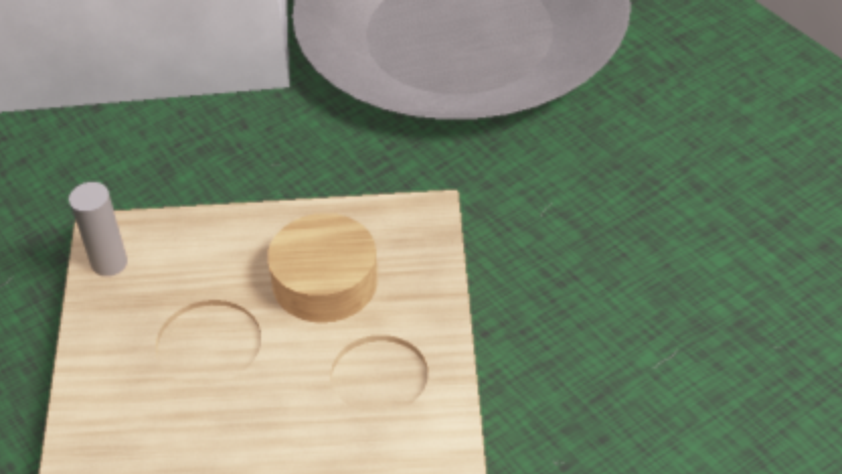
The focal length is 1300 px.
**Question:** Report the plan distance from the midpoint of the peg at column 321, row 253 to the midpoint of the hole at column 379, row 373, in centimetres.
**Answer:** 5.8 centimeters

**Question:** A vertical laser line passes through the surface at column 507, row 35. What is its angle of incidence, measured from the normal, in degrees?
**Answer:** 0°

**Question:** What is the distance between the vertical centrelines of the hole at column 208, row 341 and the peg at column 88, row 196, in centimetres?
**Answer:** 7.0 centimeters

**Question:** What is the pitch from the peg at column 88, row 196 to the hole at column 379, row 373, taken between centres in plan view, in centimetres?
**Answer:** 14.4 centimeters

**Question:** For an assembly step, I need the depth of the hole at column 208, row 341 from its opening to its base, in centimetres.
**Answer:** 0.4 centimeters

